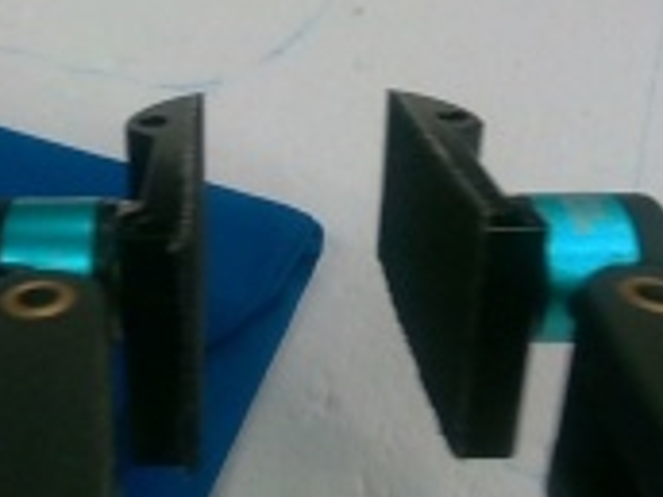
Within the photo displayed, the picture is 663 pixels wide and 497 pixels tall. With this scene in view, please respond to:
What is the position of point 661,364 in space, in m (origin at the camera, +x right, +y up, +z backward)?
(0.024, -0.009, -0.068)

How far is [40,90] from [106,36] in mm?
20

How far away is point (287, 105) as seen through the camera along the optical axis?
17.4 cm

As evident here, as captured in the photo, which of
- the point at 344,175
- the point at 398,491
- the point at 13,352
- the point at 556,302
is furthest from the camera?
the point at 344,175

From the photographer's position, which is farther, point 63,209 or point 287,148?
point 287,148

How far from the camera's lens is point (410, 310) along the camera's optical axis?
10.4 cm

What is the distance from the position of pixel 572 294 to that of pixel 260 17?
0.404 feet

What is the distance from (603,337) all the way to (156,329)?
0.040 metres

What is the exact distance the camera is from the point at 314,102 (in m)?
0.175

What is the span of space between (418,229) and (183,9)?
110mm

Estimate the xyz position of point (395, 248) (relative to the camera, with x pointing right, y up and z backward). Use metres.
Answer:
(0.008, 0.000, -0.113)

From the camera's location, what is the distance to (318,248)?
0.514ft

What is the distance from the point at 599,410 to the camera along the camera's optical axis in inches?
2.87

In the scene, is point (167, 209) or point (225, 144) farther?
point (225, 144)

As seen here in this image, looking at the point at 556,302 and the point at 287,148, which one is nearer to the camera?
the point at 556,302

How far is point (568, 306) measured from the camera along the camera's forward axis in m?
0.084

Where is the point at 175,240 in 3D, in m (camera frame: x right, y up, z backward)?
(-0.015, 0.001, -0.079)

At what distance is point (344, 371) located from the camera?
0.483 feet

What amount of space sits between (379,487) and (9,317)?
84 millimetres

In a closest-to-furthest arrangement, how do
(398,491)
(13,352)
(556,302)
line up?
(13,352), (556,302), (398,491)

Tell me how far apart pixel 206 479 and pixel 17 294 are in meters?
0.073

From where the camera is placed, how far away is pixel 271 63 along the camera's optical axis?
17.9 cm

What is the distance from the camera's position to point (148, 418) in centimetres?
8.7
